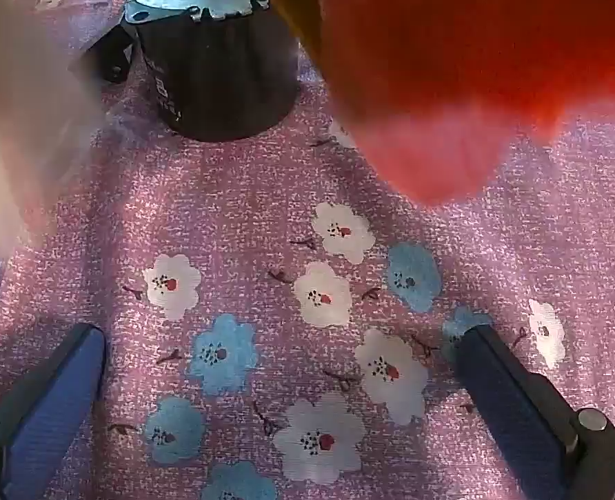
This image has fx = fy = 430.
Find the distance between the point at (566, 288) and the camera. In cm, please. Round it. 13 cm.
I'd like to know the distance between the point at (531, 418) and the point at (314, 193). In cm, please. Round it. Approximately 10 cm.
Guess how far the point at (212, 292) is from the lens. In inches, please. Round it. The camera is 5 in from the point at (212, 292).
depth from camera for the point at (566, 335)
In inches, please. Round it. I'd estimate 5 in.
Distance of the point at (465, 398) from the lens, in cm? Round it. That's 11 cm.
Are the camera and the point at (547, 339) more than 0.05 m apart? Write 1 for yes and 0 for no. 1
